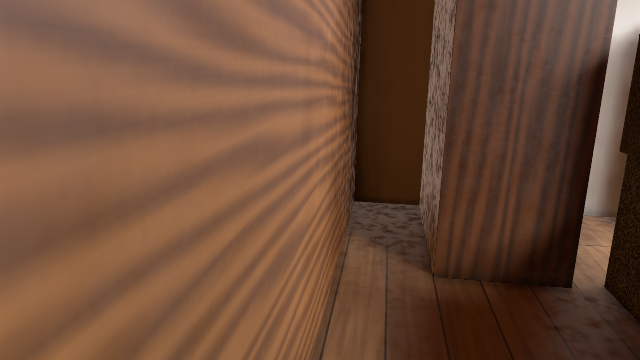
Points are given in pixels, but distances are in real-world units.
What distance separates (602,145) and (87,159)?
224.1cm

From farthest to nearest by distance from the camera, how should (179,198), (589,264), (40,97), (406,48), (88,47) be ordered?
(406,48) > (589,264) > (179,198) > (88,47) > (40,97)

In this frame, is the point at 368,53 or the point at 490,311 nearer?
the point at 490,311

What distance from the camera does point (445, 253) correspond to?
1.430 m

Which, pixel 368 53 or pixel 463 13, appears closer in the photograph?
pixel 463 13

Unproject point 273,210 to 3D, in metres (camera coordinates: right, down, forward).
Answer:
(-0.058, 0.038, 0.598)

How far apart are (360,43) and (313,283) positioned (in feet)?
4.461

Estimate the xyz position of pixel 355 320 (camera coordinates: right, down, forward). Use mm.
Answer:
(89, 354, 1195)

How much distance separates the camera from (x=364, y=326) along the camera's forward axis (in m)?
1.169

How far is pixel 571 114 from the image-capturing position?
1.289 meters

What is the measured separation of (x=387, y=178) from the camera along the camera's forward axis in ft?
7.203

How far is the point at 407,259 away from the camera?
158.2 centimetres

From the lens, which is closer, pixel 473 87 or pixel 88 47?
pixel 88 47

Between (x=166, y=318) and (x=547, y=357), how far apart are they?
3.321 ft

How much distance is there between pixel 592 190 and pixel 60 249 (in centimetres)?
228.2

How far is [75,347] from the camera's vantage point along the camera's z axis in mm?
218

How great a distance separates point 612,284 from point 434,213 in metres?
0.534

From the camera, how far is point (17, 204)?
178mm

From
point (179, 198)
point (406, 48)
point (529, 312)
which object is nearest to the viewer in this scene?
point (179, 198)

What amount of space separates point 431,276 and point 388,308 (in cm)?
25.9

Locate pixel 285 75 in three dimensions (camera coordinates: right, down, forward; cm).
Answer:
(-4.5, -13.7, 62.3)

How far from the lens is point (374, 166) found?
219.1cm

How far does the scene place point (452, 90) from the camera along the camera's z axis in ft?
4.328
